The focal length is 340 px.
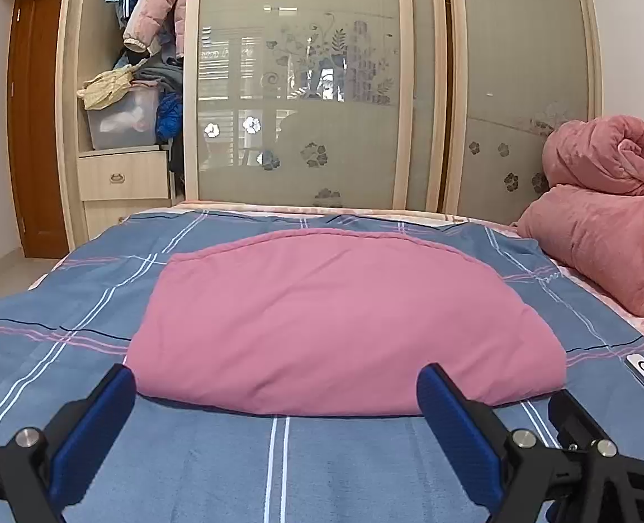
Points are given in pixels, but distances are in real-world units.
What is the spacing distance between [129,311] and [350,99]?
3.348 feet

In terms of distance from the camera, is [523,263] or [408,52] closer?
[523,263]

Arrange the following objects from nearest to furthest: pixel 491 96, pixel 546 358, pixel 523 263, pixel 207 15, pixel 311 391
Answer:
pixel 311 391
pixel 546 358
pixel 523 263
pixel 207 15
pixel 491 96

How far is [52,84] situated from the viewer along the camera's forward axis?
4.476ft

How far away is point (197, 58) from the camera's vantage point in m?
1.024

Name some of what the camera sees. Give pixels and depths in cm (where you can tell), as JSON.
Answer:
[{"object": "rolled pink quilt", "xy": [620, 224]}, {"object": "folded pink garment", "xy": [340, 327], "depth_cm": 37.9}, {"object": "blue striped bedspread", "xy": [274, 500], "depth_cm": 23.7}]

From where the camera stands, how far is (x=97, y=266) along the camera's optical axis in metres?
0.616

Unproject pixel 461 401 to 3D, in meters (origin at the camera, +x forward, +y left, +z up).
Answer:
(0.088, -0.042, -0.040)

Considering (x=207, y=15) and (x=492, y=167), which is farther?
(x=492, y=167)

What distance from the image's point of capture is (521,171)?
1.263 m

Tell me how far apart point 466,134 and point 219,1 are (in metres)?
1.051

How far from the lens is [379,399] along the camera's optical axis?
13.38 inches

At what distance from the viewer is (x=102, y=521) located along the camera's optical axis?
0.572 feet

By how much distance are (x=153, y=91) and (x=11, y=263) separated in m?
1.686

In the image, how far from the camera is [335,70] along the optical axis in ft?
3.572

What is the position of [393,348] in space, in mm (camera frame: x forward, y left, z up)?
(365, -80, -95)

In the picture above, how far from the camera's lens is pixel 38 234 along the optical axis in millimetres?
1722

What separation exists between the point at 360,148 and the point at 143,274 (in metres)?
0.892
